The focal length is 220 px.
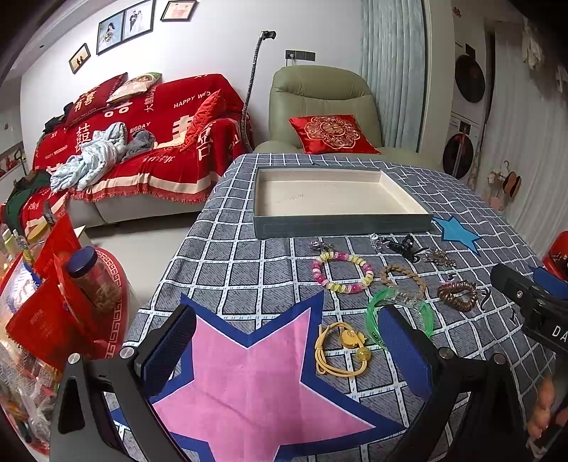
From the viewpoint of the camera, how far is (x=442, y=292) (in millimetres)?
206

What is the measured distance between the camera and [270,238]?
0.30 meters

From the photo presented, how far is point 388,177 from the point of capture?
0.44 m

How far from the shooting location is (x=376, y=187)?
0.46m

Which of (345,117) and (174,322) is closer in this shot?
(174,322)

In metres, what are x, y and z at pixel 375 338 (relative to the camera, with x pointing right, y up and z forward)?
(0.081, -0.087, 0.176)

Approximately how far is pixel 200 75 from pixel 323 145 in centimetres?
118.7

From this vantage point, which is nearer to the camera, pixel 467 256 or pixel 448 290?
pixel 448 290

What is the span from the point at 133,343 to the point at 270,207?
0.29 meters

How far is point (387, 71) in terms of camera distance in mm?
1085

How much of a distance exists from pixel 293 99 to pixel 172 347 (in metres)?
1.50

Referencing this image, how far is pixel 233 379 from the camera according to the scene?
0.502 ft

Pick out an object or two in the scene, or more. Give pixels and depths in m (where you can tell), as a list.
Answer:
- pink star (249,384): 0.150 m
- yellow cord bracelet (341,350)
- green bangle (372,314)

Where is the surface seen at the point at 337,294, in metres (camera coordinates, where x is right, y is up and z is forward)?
(0.054, -0.055, 0.226)

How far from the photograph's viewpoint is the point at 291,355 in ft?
0.56

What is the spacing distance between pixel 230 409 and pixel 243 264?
17.1cm

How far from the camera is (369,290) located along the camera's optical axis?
22.9 centimetres

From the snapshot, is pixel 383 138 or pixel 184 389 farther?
pixel 383 138
